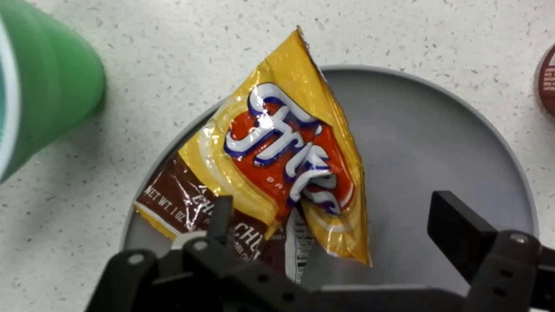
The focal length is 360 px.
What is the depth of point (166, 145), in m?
0.216
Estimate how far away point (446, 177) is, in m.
0.230
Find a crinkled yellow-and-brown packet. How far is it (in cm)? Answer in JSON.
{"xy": [270, 155], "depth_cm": 19.2}
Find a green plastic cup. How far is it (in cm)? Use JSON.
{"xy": [24, 85], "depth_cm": 9.5}
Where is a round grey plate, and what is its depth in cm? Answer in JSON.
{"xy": [431, 147], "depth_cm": 22.4}
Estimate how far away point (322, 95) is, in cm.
17.0
